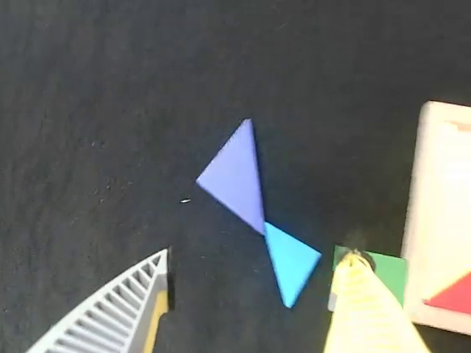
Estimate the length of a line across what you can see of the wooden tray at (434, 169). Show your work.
Actual size: about 12.1 cm
Edges: (435, 102), (435, 327)
Apparent size = 327 - 102 = 225 px
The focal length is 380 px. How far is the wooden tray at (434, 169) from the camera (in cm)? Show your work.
Distance = focal length * actual size / apparent size = 380 * 12.1 / 225 = 20.4 cm
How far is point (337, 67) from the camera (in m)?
0.22
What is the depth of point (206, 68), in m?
0.23
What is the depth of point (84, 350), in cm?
8.5
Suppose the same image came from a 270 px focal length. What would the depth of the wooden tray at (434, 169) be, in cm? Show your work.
Distance = focal length * actual size / apparent size = 270 * 12.1 / 225 = 14.5 cm
